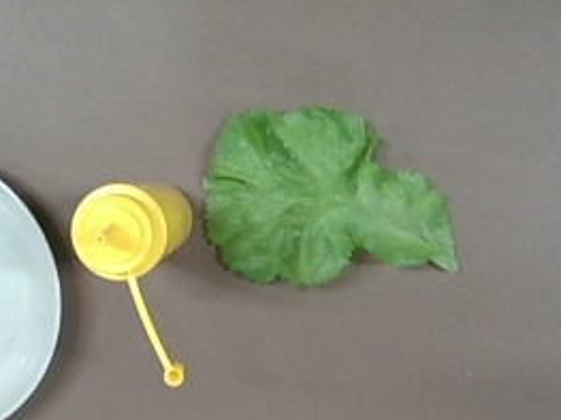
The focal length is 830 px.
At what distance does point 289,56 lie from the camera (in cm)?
53.5

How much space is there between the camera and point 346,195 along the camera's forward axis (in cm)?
52.6

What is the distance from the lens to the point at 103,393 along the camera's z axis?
0.549 meters

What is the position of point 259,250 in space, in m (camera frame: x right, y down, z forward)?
(-0.014, 0.027, 0.530)

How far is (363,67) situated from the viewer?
0.534m

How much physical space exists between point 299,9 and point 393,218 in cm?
14.2

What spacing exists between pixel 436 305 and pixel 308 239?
96mm

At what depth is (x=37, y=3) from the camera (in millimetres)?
536

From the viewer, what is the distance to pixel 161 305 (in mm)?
545

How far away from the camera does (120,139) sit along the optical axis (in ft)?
1.771

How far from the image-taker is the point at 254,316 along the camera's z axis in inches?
21.42

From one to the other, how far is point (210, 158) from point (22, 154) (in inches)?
4.85

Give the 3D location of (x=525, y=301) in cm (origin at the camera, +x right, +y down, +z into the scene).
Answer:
(15.8, 6.0, 53.9)

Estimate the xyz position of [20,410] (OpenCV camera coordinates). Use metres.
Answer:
(-0.181, 0.139, 0.551)

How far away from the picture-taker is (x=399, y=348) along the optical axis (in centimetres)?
54.3

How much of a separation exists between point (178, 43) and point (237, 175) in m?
0.092

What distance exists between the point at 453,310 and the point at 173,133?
0.214m

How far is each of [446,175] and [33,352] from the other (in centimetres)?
29.1
